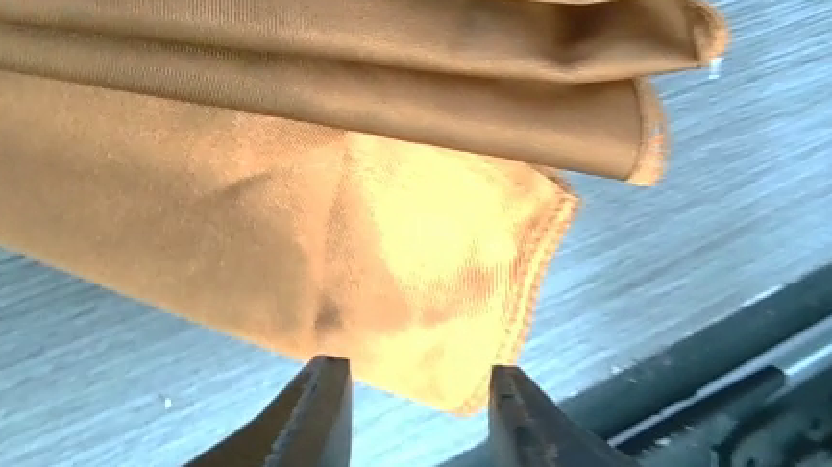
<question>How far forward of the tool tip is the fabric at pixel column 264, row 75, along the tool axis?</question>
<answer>approx. 4.9 cm</answer>
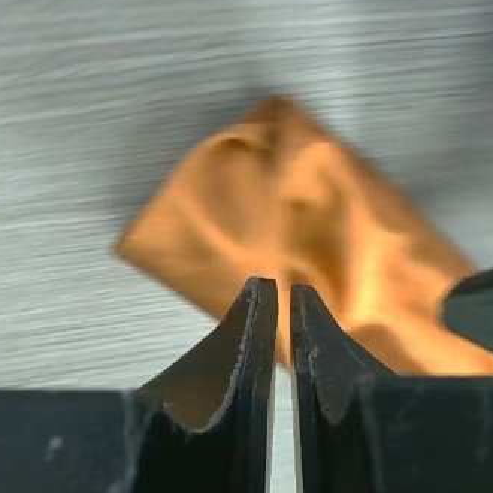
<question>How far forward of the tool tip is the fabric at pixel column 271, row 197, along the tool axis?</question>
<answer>approx. 5.5 cm</answer>
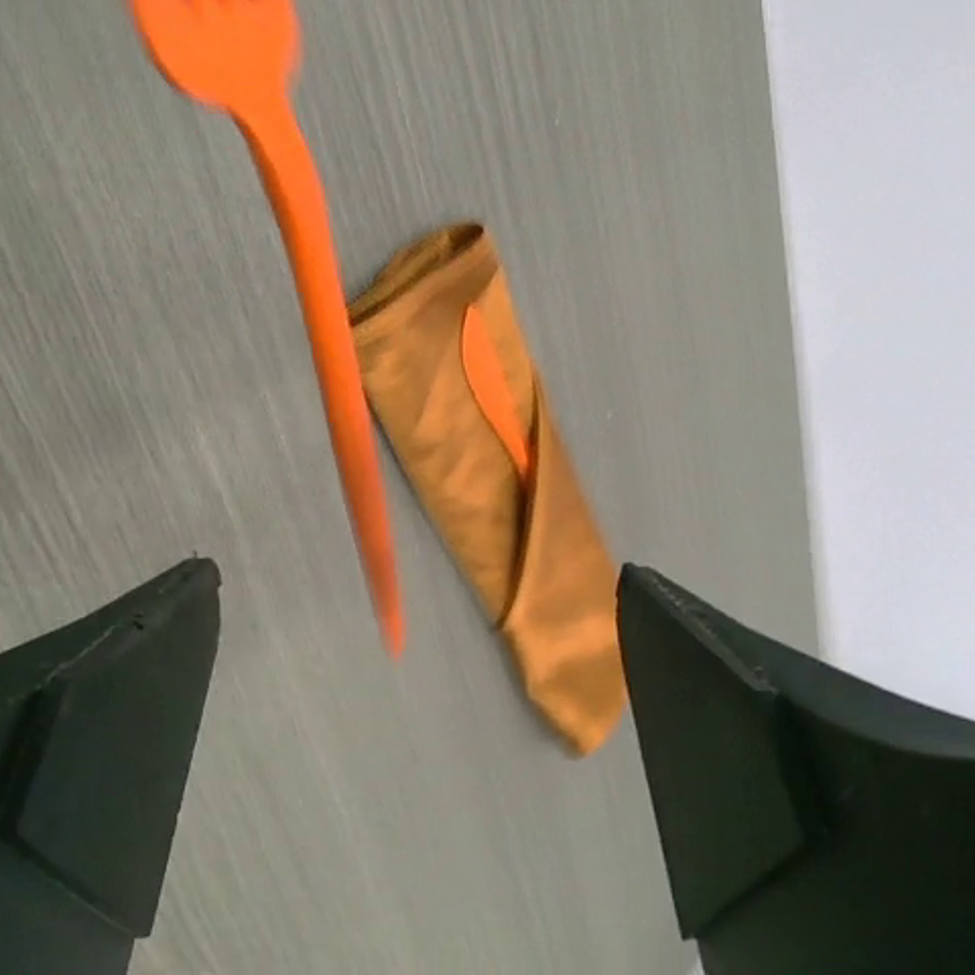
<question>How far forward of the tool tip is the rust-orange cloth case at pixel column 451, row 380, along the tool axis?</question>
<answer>approx. 16.2 cm</answer>
